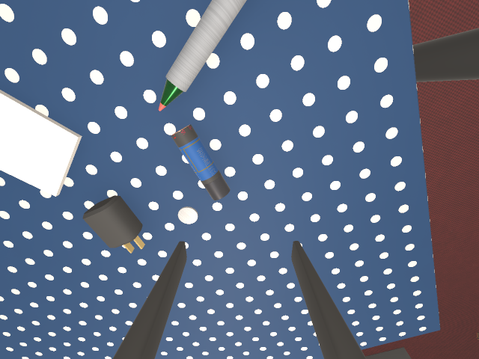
In the gripper's own frame, what is the left/right and up/down move toward the surface at 64,285, in cm? Just the number. Positive means left and down.

(+21.0, +12.6)

How far is the marker at 199,47 from my fingertips, in cm? Just the number.

13.0

How much should the hand move up or down, in its own frame, to line up with the tile at 34,146, in cm? Just the number. Positive means down.

-4.6

Sideways move to line up with the coin at 188,215, please. Give it in cm. Just the number. Count left as positive.

+5.1

distance camera the charger at 114,223
Give it in cm. Just the number.

17.3

